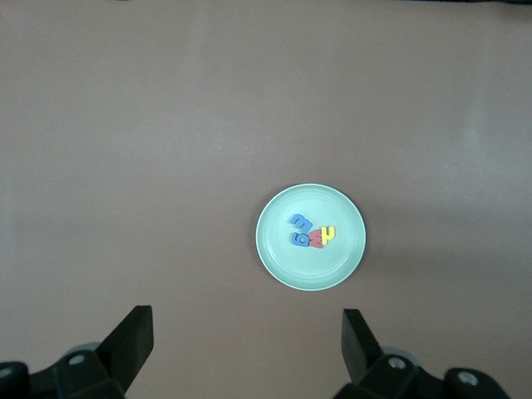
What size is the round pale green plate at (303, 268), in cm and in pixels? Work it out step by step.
True size: about 19.9 cm
Edge pixels: (256, 237), (365, 237)
Size in the image = 365 - 256 = 109 px
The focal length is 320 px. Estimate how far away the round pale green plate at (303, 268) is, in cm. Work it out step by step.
Distance from the camera = focal length * true size / size in the image = 320 * 19.9 / 109 = 58.4 cm
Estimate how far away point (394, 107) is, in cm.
58.1
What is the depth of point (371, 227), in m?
0.602
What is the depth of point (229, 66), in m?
0.606
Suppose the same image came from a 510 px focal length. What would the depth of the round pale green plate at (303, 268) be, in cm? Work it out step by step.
Distance from the camera = focal length * true size / size in the image = 510 * 19.9 / 109 = 93.1 cm
